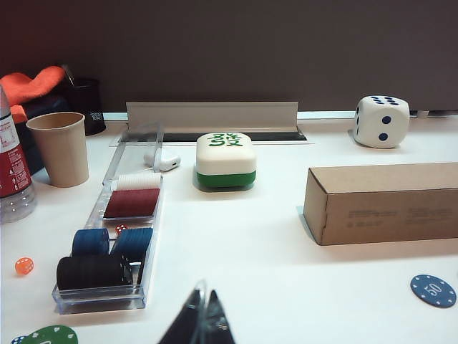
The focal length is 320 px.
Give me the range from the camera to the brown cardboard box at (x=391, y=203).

The estimated depth of the brown cardboard box at (x=391, y=203) from the camera is 35.0 cm.

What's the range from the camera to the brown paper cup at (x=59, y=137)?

The distance from the camera to the brown paper cup at (x=59, y=137) is 43.5 cm.

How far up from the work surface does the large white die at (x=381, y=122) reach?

The large white die at (x=381, y=122) stands 8.0 cm high.

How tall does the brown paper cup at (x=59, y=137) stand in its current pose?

The brown paper cup at (x=59, y=137) rises 9.2 cm from the work surface.

